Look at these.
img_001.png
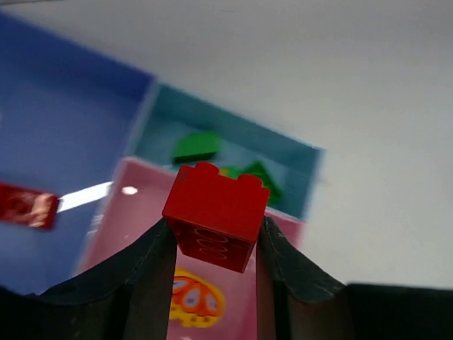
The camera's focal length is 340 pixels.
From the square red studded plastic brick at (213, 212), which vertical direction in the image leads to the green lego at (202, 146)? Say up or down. Up
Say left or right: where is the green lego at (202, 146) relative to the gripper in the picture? Left
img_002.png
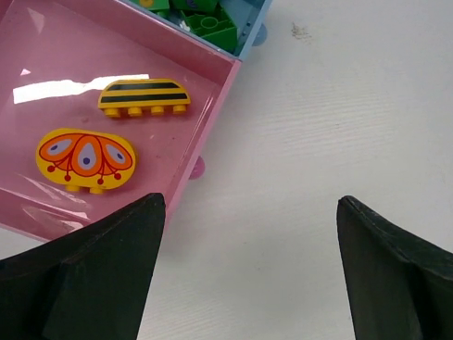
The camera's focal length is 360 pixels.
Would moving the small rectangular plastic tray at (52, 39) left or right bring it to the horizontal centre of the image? Right
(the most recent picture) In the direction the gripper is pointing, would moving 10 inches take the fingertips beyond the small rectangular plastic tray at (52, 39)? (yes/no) Yes
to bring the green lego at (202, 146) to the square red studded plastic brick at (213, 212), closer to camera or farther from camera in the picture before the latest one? Closer
